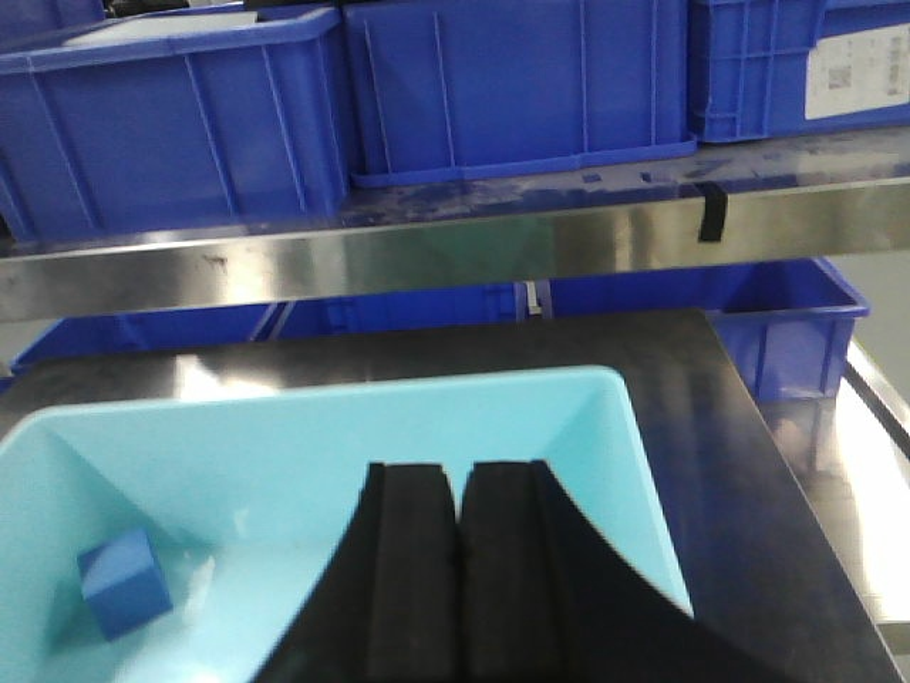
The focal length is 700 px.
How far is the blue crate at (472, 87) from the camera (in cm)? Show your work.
Physical size ≈ 32.1 cm
Opposite edges: (356, 95), (684, 75)
Apparent size = √((684 − 356)² + (95 − 75)²) = 329 px
Depth = focal length × physical size / apparent size = 700 × 32.1 / 329 = 68.3 cm
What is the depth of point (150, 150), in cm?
62.1
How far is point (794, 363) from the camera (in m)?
1.098
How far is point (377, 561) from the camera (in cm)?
9.0
